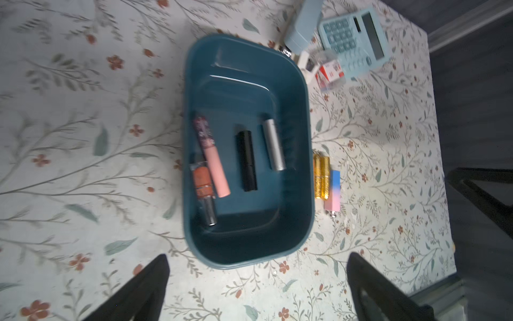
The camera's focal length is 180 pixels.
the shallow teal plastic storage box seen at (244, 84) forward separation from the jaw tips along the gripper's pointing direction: 23.9 cm
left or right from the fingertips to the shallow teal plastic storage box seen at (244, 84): Left
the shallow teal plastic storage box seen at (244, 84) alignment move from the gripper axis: Left by 1.8 cm, then up by 6.1 cm
